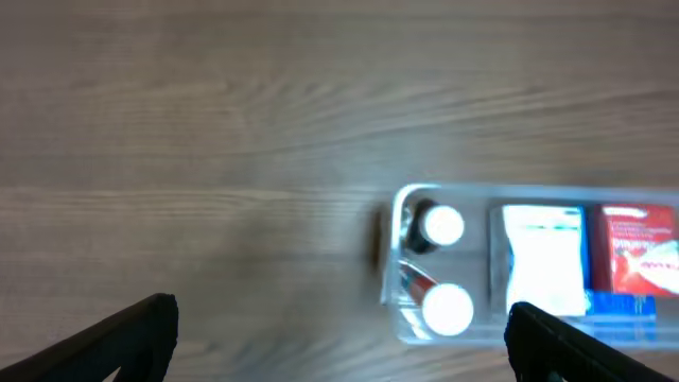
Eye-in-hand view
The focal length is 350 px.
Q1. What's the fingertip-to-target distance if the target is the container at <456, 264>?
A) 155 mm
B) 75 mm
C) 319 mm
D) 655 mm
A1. C

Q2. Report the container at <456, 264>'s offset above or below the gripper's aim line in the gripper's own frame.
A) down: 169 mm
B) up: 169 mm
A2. A

